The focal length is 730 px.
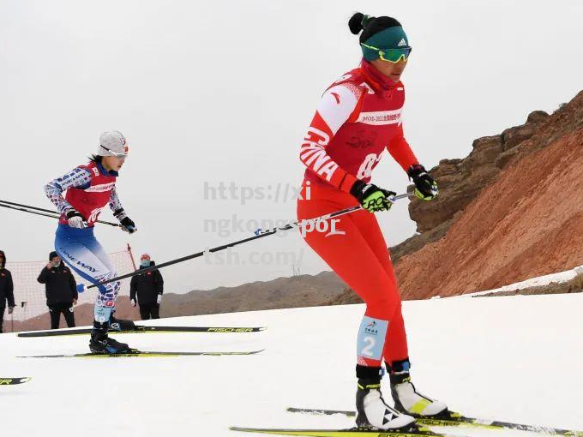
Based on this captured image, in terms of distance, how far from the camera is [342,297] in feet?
123

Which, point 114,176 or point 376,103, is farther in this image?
point 114,176

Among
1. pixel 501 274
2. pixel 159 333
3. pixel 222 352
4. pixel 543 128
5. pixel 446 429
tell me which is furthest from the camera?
pixel 543 128

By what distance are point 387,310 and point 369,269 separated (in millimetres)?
257

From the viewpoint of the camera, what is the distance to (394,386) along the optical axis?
4412 millimetres

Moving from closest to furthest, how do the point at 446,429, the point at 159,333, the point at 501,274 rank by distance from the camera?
the point at 446,429
the point at 159,333
the point at 501,274

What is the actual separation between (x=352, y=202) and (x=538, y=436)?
168cm

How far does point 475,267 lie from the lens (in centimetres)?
2754

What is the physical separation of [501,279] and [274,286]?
4809cm

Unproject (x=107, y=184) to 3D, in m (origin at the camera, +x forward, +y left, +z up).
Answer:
(8.67, 2.20, 0.40)

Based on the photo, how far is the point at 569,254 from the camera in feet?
75.7

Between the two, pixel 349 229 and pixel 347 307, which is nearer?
pixel 349 229

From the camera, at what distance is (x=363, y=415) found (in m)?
4.07

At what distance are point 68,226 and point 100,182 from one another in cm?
67

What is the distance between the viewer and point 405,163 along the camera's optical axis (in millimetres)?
4945

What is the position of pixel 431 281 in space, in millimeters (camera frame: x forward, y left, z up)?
(30785, -5902, -2659)

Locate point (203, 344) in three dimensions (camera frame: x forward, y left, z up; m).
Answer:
(9.08, 1.10, -1.58)

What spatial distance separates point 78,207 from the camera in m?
8.51

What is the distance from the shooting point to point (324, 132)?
4.26 metres

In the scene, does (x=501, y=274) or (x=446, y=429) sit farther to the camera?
(x=501, y=274)

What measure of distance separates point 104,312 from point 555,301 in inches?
234

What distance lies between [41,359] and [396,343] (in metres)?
5.21

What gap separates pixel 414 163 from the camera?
4.90m
